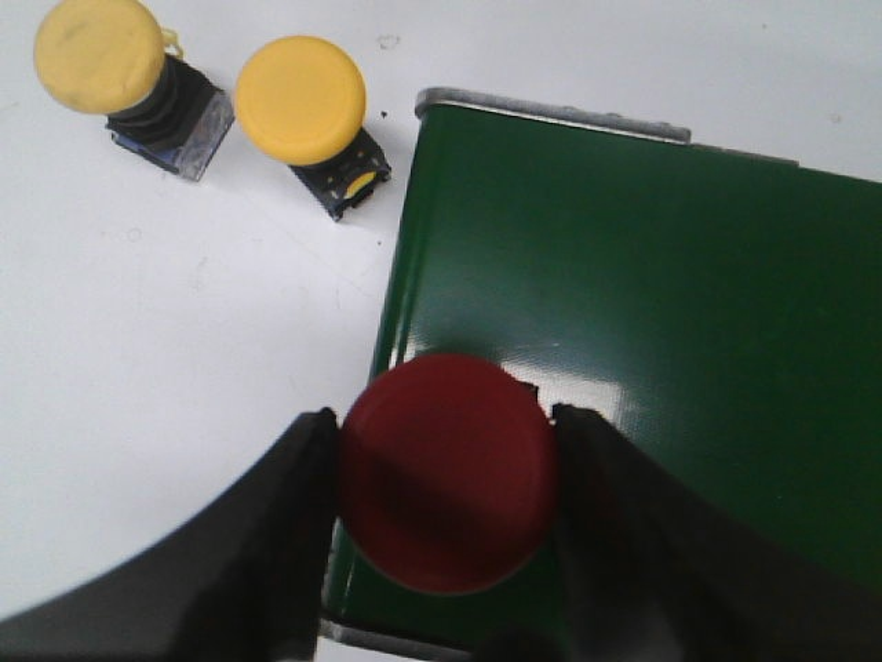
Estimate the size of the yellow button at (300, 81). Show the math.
Actual span ≈ 3.7 cm
Endpoints: (300, 36), (300, 164)
Apparent span = 164 - 36 = 128 px
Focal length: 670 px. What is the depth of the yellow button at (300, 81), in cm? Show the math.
Distance = focal length · actual span / apparent span = 670 · 3.7 / 128 = 19.4 cm
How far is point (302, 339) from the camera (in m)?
0.261
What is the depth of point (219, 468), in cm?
25.6
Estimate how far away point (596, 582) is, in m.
0.100
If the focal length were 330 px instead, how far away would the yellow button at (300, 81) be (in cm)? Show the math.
Distance = focal length · actual span / apparent span = 330 · 3.7 / 128 = 9.5 cm
